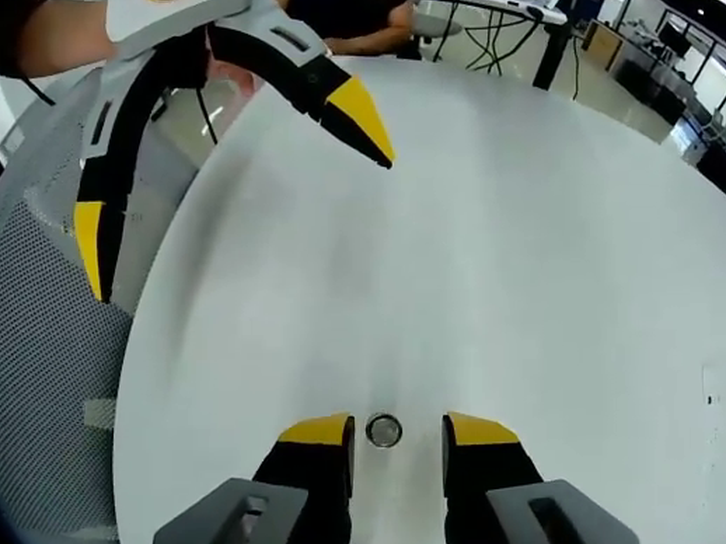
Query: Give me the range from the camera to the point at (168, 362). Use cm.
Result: 17.5 centimeters.
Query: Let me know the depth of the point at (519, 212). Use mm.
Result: 232 millimeters.
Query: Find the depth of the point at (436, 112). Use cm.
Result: 30.1 centimeters.
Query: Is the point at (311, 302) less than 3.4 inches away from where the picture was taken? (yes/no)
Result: No.
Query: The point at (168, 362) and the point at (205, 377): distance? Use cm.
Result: 3.6 centimeters.
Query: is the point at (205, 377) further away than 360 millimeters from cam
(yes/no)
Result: No.
